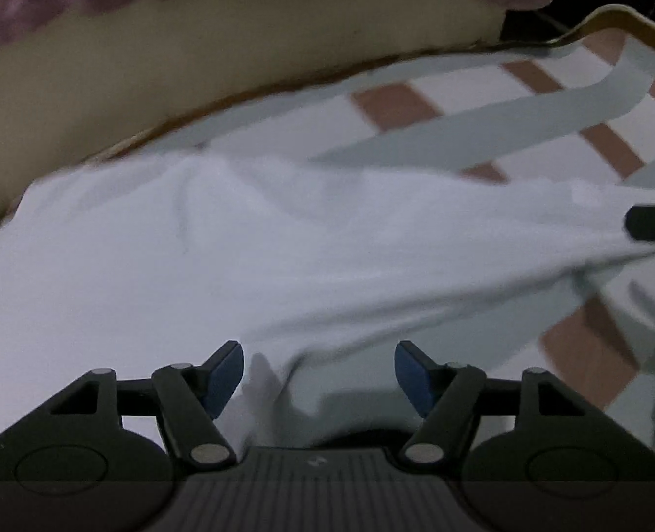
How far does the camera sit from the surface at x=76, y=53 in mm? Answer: 188 millimetres, roughly.
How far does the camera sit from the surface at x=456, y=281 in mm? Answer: 217 millimetres, roughly.
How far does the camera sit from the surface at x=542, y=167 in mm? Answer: 278 millimetres, roughly.
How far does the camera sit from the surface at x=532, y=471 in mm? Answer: 52 millimetres, roughly.
